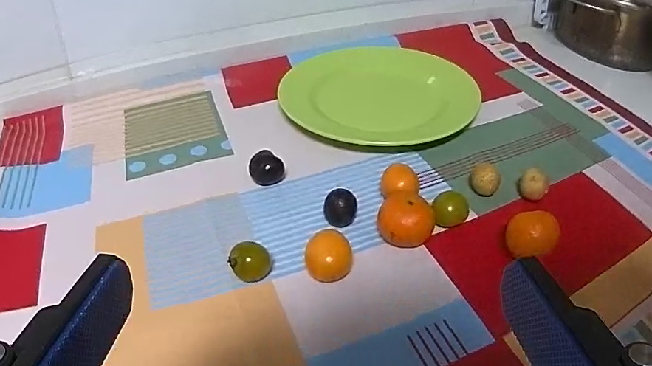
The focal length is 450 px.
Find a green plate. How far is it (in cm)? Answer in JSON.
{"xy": [368, 94], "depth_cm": 50.1}
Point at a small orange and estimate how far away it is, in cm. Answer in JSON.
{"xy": [405, 214], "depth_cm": 30.6}
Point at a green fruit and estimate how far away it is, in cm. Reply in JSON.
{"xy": [249, 260], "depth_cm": 28.8}
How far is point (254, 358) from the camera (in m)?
0.246
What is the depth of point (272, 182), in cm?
38.1
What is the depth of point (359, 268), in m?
0.303
